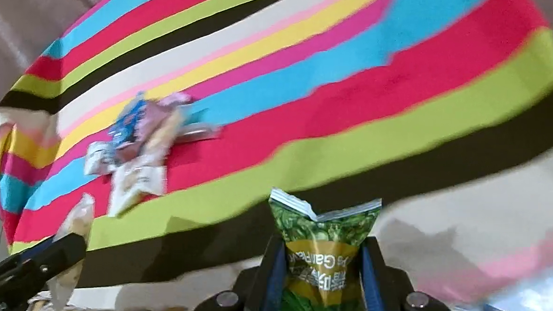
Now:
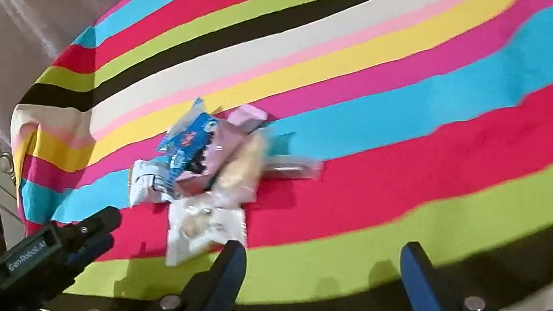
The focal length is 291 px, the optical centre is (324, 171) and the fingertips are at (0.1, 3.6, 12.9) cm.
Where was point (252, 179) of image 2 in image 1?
[168, 140]
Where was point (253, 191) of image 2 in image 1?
[167, 147]
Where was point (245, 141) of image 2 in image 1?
[168, 115]
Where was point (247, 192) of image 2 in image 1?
[164, 150]
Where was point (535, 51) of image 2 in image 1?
[406, 16]
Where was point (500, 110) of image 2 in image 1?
[370, 69]
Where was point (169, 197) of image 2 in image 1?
[114, 167]
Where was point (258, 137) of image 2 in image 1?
[177, 111]
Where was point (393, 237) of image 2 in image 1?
[268, 172]
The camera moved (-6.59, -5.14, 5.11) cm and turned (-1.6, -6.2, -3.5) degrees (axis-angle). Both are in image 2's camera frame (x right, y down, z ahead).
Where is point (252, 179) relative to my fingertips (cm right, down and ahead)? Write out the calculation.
In image 1: (168, 140)
Lens distortion: too large to triangulate
Depth by eye: about 21.0 cm
Right of the camera = (x - centre x) * depth / focal length = (252 - 324) * 21.0 / 291 = -5.2 cm
Down from the camera = (y - centre y) * depth / focal length = (179 - 171) * 21.0 / 291 = 0.6 cm
From the fingertips = (right, down, depth) - fingertips = (-5.2, 0.6, 21.0) - (0.1, 3.6, 12.9) = (-5.3, -3.0, 8.1) cm
If I closed now, would that point be between the fingertips? no
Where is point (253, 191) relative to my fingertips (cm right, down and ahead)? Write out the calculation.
In image 1: (167, 147)
Lens distortion: too large to triangulate
Depth by eye: about 20.3 cm
Right of the camera = (x - centre x) * depth / focal length = (253 - 324) * 20.3 / 291 = -5.0 cm
Down from the camera = (y - centre y) * depth / focal length = (191 - 171) * 20.3 / 291 = 1.4 cm
From the fingertips = (right, down, depth) - fingertips = (-5.0, 1.4, 20.3) - (0.1, 3.6, 12.9) = (-5.1, -2.2, 7.4) cm
If I closed now, would that point be between the fingertips? no
